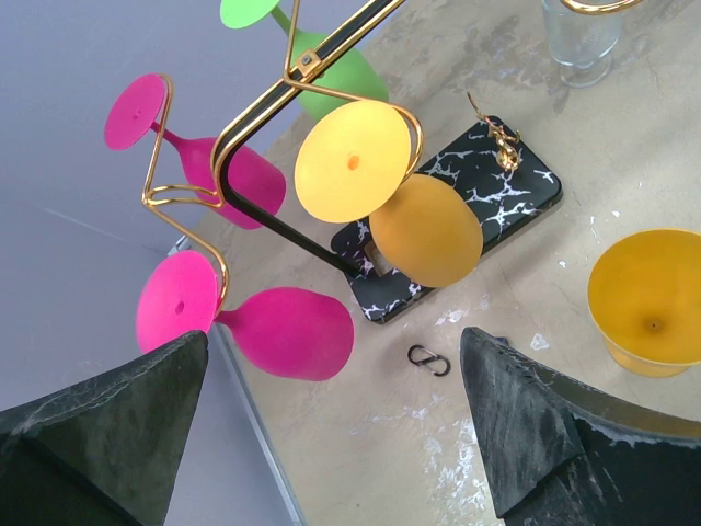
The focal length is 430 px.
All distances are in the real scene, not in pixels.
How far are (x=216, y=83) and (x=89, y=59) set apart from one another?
164 mm

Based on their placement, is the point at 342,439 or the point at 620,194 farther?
the point at 342,439

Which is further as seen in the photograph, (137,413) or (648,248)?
(648,248)

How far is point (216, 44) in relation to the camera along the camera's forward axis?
1.969 feet

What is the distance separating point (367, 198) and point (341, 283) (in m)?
0.34

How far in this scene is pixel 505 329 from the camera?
45.0 cm

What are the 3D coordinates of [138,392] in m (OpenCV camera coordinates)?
(-0.051, 0.030, 0.099)

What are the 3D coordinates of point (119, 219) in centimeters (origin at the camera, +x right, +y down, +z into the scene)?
(-39.5, -7.8, 70.7)

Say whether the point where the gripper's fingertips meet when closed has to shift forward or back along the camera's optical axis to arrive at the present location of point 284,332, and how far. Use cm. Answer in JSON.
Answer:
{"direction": "forward", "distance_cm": 18.6}

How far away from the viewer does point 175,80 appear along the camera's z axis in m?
0.61

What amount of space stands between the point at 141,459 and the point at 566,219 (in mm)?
456

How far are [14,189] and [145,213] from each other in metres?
0.18

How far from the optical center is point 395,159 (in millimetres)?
232

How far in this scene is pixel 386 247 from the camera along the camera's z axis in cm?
32.0

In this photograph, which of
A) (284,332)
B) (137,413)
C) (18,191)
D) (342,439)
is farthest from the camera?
(18,191)

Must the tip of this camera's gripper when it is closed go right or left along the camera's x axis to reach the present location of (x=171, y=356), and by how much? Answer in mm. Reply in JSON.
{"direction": "left", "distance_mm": 43}

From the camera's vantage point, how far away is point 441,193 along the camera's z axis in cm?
30.9

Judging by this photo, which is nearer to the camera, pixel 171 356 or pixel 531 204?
pixel 171 356

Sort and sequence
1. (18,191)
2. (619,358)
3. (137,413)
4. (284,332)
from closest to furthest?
(137,413) → (284,332) → (619,358) → (18,191)

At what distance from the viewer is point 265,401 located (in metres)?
0.58

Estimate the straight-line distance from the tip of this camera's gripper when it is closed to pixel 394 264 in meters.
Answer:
0.20

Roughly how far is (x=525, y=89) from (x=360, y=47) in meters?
0.30

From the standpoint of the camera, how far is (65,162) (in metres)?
0.60

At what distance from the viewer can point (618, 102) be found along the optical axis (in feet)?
1.51

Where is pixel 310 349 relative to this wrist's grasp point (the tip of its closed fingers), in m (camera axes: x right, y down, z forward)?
(-0.029, 0.043, 0.202)

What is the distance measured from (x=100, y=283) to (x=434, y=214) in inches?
20.65

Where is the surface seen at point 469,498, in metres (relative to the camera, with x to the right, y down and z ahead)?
(0.113, 0.230, 0.420)
